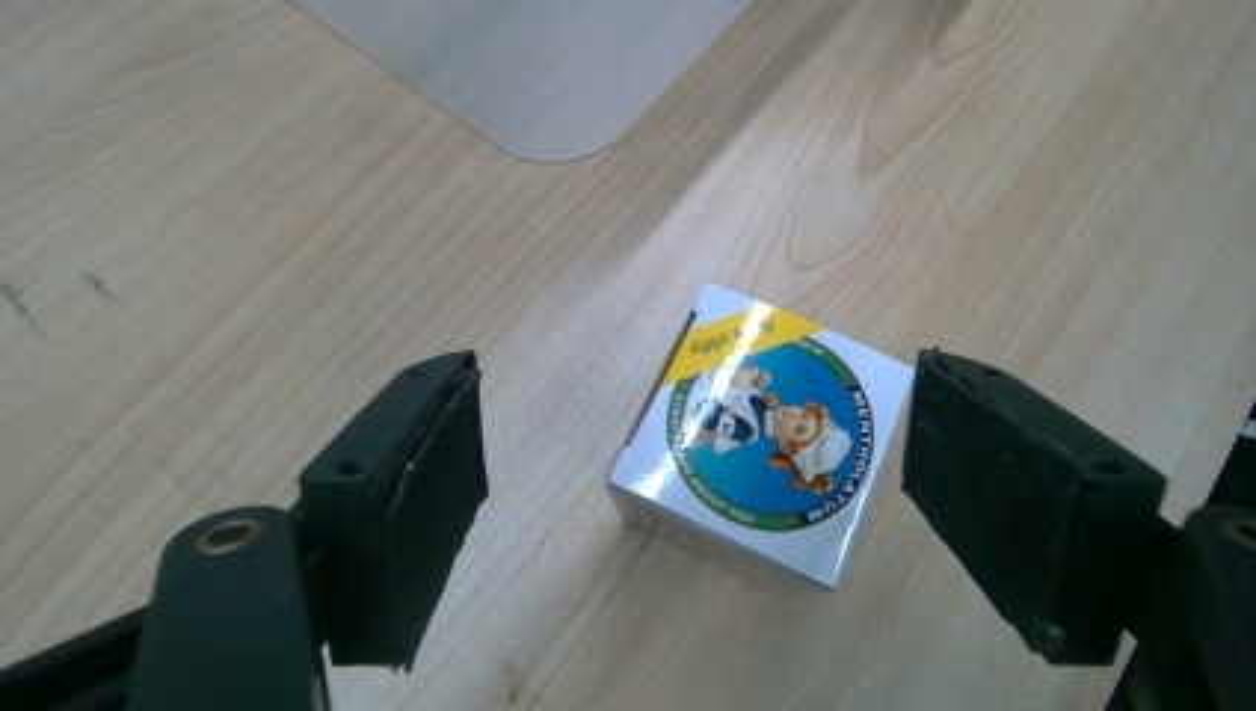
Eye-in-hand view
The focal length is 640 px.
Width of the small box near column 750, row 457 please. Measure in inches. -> 2 in
